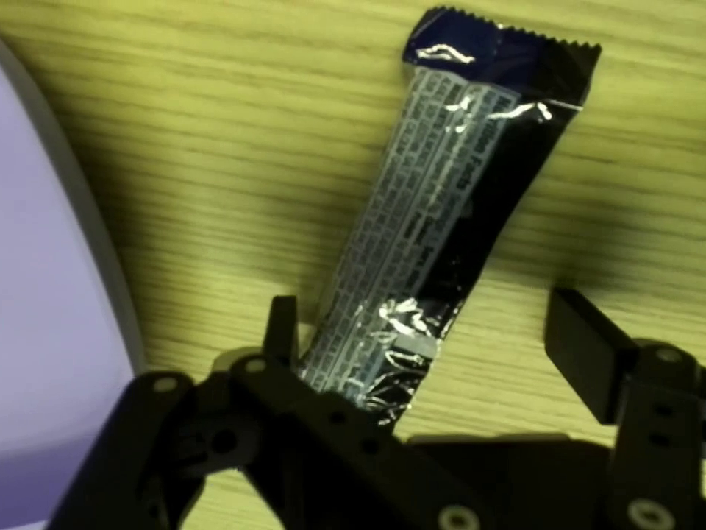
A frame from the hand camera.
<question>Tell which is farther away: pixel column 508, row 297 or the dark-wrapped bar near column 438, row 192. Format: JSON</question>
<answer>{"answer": "pixel column 508, row 297"}</answer>
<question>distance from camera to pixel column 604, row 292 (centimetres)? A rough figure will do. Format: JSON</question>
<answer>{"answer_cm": 16}</answer>
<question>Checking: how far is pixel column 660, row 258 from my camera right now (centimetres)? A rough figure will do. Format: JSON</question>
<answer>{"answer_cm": 16}</answer>
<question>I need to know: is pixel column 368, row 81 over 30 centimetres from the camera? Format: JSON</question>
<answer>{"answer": false}</answer>
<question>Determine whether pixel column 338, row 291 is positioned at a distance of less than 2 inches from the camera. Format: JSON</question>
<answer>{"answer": false}</answer>
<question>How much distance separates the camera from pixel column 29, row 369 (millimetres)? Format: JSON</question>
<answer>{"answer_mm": 187}</answer>
